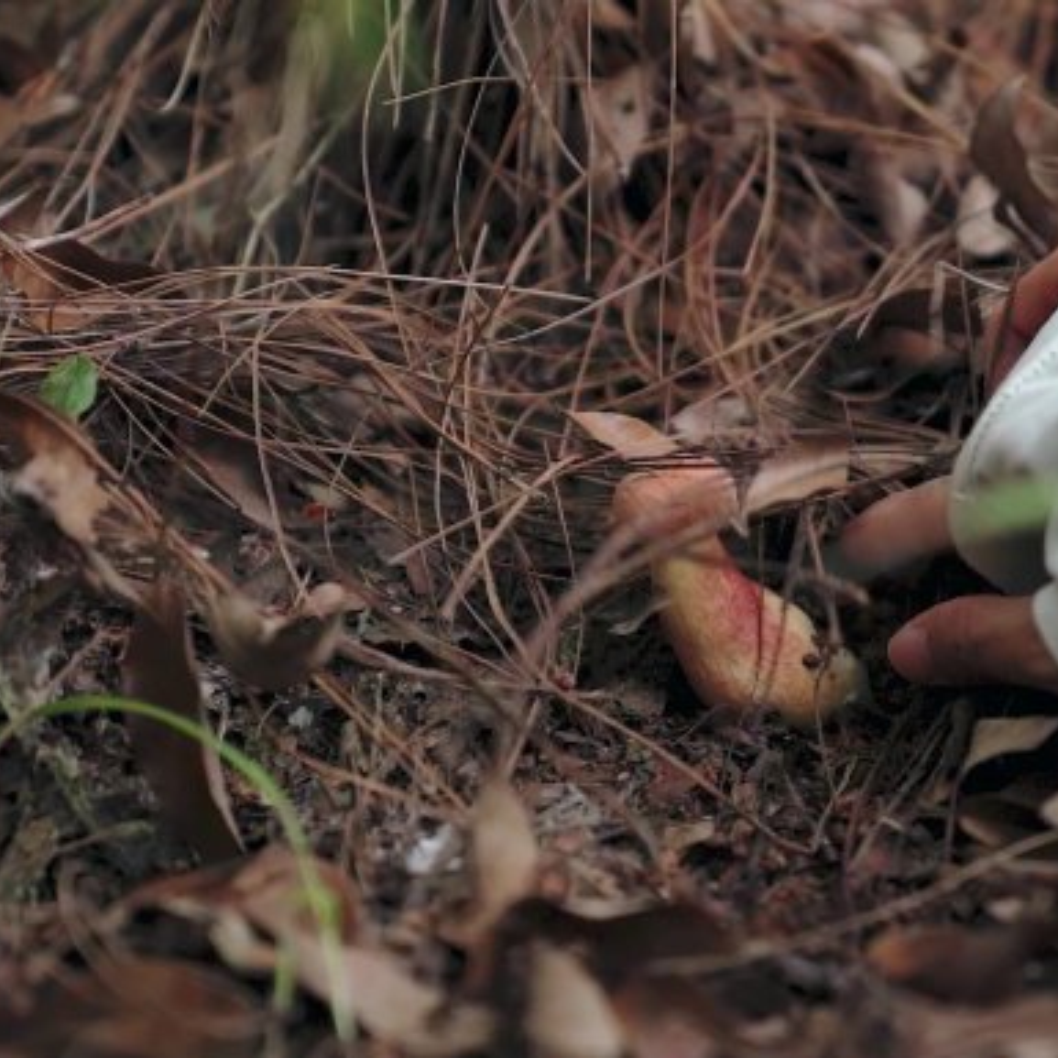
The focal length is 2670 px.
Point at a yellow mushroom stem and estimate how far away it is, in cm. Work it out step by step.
Location: (729, 605)
Edges: (636, 476), (814, 721)
Span in the image = √((814 − 636)² + (721 − 476)²) = 303 px
Actual span ≈ 9.0 cm
Distance from the camera = focal length × actual span ÷ span in the image = 2670 × 9.0 ÷ 303 = 79.3 cm
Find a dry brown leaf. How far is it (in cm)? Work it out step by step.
Location: (166, 746)
Edges: (152, 583), (210, 861)
Span in the image = √((210 − 152)² + (861 − 583)²) = 284 px
Actual span ≈ 7.6 cm
Distance from the camera = focal length × actual span ÷ span in the image = 2670 × 7.6 ÷ 284 = 71.5 cm
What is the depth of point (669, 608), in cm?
79.6
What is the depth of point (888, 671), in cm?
80.9
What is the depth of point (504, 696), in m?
0.783
